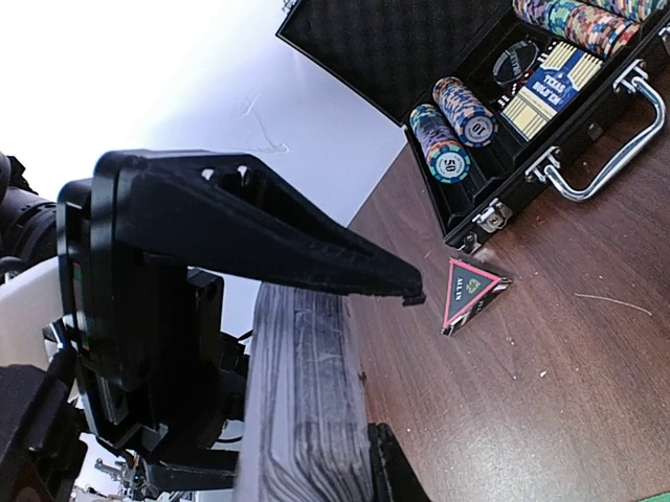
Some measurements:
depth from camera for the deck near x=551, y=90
23.0 cm
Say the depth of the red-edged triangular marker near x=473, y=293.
25.8 cm
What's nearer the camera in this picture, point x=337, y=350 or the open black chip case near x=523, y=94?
point x=337, y=350
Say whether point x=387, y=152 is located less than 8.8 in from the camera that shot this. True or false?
false
